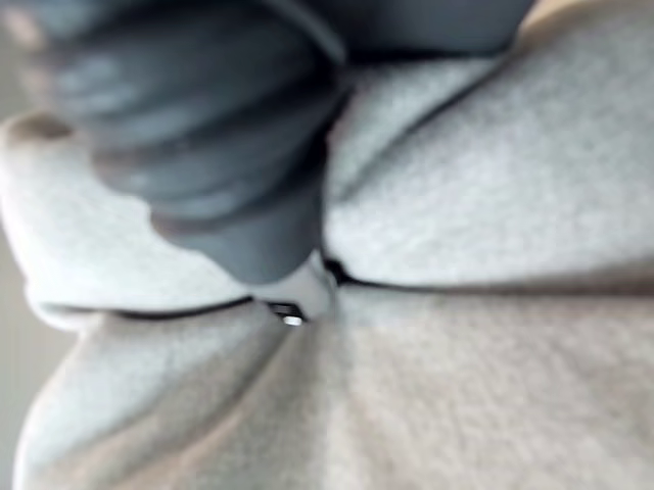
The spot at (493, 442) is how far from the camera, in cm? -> 6.0 centimeters
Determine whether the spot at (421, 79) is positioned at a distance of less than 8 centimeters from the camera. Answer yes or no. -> Yes
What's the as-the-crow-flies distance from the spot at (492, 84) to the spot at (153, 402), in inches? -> 4.7 inches
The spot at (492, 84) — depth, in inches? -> 2.4 inches
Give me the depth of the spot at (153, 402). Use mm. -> 91 millimeters
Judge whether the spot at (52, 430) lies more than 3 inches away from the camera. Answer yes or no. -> Yes
